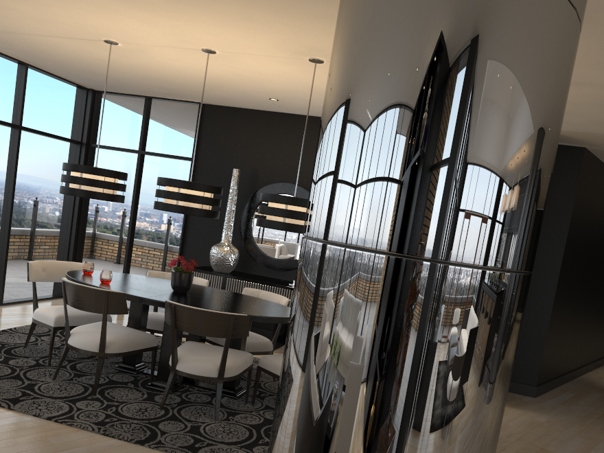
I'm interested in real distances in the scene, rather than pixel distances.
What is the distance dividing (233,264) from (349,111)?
582 cm

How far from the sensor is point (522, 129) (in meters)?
1.30

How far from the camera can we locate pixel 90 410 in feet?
13.1

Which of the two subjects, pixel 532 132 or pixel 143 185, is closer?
pixel 532 132

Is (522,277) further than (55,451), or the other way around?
(55,451)

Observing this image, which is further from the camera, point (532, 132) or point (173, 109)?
point (173, 109)

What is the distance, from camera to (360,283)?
1249 millimetres

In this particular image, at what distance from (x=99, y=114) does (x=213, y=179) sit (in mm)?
1796

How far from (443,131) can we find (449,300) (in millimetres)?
341

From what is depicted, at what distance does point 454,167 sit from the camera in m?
1.23

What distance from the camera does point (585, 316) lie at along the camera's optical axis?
25.9 ft

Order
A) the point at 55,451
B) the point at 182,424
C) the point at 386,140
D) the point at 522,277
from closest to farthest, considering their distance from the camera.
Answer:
the point at 386,140 → the point at 522,277 → the point at 55,451 → the point at 182,424

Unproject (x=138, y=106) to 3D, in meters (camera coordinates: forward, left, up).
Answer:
(7.85, 2.07, 1.52)

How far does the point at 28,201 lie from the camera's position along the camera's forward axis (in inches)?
283

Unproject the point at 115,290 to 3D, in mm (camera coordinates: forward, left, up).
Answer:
(4558, 1415, -487)

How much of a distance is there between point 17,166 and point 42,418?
12.9ft

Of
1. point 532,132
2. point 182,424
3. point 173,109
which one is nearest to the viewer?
point 532,132

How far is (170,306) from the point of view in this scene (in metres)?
4.26

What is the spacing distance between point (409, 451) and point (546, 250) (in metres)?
5.85

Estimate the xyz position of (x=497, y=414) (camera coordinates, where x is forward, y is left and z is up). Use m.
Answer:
(1.44, -0.48, -0.46)

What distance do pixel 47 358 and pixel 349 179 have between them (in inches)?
179

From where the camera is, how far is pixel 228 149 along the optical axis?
7534 mm

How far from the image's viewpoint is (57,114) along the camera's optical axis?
24.6 ft
